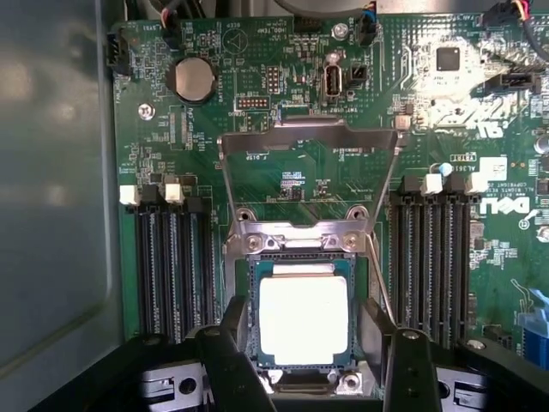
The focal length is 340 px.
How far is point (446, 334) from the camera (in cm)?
16.5
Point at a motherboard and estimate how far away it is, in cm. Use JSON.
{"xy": [218, 105], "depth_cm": 16.3}
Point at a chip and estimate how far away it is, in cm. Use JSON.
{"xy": [447, 55], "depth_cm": 16.0}
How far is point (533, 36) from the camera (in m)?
0.15
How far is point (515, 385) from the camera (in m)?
0.08
